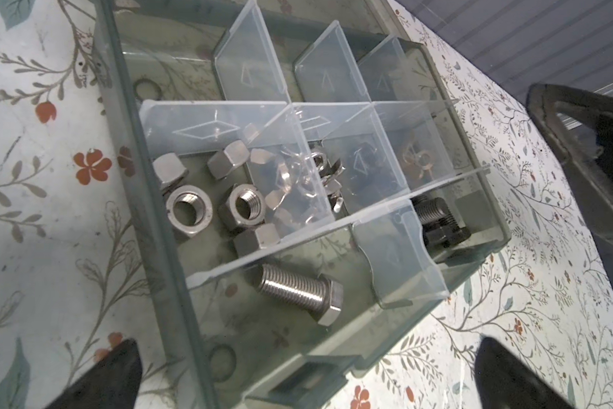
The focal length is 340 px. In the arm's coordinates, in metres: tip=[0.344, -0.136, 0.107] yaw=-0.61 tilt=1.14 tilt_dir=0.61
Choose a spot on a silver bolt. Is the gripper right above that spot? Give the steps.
Silver bolt: at (303, 289)
Where the gripper would land: (191, 366)
Offset right in the picture: about 0.049 m
Offset up in the picture: about 0.036 m
Picture right, in the arm's axes = (cos(yaw), sin(yaw)) = (cos(-0.61), sin(-0.61)) = (0.820, -0.573)
Picture up, in the arm's axes = (-sin(yaw), cos(yaw)) = (0.573, 0.820)
Move = offset right * picture right + offset up * picture up = 0.049 * (0.820, -0.573) + 0.036 * (0.573, 0.820) = (0.061, 0.001) m
Goal = tip + move = (0.344, -0.136) + (0.061, 0.001) = (0.405, -0.135) m
Length of the move = sqrt(0.061^2 + 0.001^2) = 0.061 m
Lined up (within 0.02 m)? 0.061 >= 0.02, so no
